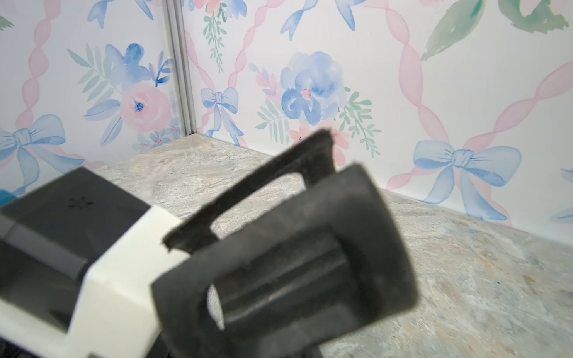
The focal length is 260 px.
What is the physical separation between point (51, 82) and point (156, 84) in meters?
0.23

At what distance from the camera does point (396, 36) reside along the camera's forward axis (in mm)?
462

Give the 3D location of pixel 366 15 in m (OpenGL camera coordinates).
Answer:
(0.136, 0.261, -0.475)

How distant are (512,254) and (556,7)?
0.993ft

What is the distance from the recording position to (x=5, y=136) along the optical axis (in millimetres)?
451

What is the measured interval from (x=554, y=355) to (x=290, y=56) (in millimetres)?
566

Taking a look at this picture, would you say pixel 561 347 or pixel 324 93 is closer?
pixel 561 347

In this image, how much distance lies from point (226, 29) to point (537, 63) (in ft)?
1.87

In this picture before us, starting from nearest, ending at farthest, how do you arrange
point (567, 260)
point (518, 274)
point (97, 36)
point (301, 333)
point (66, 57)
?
point (301, 333), point (518, 274), point (567, 260), point (66, 57), point (97, 36)

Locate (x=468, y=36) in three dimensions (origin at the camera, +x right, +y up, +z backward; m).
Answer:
(0.267, 0.195, -0.417)

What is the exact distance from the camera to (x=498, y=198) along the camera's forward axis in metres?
0.46

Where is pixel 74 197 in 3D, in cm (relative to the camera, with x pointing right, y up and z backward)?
(-5.4, -0.4, -6.3)

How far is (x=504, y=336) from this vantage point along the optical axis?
10.78 inches

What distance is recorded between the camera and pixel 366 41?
19.17 inches

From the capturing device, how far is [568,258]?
382 mm

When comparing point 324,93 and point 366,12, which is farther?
point 324,93

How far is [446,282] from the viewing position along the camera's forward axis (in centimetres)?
33.1

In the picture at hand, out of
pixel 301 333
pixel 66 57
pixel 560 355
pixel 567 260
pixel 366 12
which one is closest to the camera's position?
pixel 301 333

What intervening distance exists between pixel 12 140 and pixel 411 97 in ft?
2.43

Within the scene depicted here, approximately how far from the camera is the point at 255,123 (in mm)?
673

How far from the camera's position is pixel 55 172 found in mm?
532

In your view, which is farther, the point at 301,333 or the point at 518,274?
the point at 518,274

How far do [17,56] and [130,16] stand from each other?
0.24 metres
